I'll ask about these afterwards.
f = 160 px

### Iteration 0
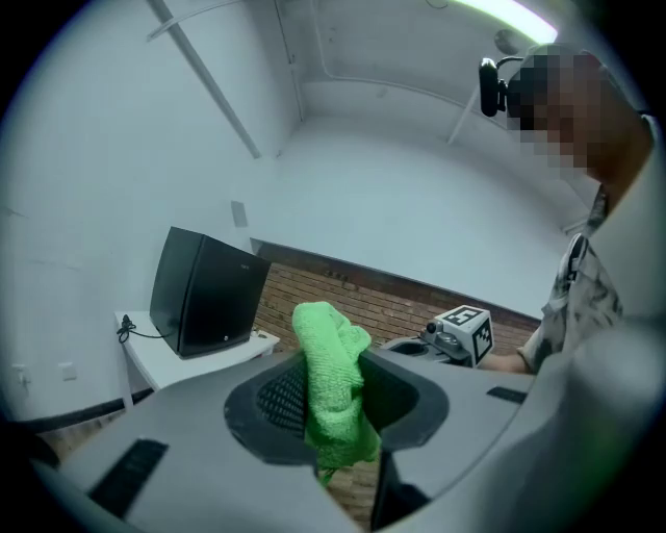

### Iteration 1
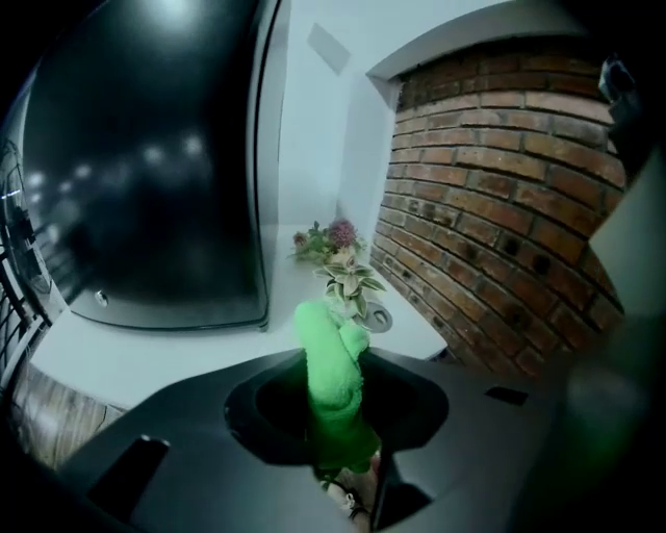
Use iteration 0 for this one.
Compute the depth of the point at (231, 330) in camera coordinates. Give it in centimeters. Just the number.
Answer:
64
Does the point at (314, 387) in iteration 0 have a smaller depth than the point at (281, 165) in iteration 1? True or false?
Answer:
true
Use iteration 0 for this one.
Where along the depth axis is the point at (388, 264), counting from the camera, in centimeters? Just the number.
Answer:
110
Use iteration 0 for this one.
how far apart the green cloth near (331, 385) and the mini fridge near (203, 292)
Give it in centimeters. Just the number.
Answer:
60
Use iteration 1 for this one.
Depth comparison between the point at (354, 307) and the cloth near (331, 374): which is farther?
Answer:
point at (354, 307)
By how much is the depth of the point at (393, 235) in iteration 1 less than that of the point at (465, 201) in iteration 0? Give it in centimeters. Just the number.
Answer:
50
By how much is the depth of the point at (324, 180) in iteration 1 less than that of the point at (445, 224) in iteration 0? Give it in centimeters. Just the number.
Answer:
51
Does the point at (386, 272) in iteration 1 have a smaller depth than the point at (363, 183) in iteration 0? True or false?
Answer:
true
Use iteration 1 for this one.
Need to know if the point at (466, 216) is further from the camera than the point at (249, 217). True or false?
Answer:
true
